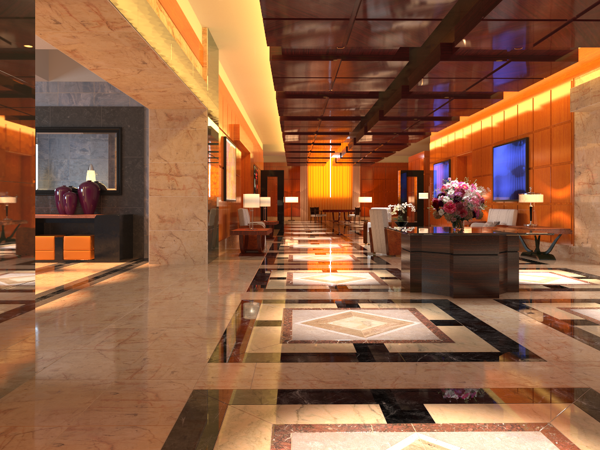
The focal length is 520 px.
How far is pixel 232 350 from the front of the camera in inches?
149

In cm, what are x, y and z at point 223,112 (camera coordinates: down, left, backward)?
(-204, 171, -1159)

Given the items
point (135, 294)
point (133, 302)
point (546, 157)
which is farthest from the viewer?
point (546, 157)

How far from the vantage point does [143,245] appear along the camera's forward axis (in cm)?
1019

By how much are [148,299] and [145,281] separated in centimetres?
142

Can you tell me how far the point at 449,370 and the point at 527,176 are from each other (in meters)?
9.62

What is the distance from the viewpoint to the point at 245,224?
11.8m

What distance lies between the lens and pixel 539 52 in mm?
7920

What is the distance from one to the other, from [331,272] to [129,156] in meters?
4.79

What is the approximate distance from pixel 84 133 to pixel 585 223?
9.66 meters

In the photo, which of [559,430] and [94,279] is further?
[94,279]

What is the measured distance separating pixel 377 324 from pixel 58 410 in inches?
107

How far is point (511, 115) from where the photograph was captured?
12.7 m

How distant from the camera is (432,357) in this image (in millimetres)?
3595

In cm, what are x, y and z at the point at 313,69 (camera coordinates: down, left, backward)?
(-222, -22, -855)

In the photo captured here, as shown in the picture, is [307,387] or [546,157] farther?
[546,157]

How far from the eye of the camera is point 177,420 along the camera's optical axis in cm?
255

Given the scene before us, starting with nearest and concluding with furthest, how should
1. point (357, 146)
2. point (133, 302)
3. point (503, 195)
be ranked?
point (133, 302)
point (503, 195)
point (357, 146)

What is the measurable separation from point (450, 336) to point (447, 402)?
1442 millimetres

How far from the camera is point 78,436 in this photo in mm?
2381

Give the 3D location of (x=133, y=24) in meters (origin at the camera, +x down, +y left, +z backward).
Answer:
(-1.69, 1.57, -4.89)

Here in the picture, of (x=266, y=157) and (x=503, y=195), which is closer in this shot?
(x=503, y=195)

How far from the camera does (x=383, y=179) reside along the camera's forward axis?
33.6 metres
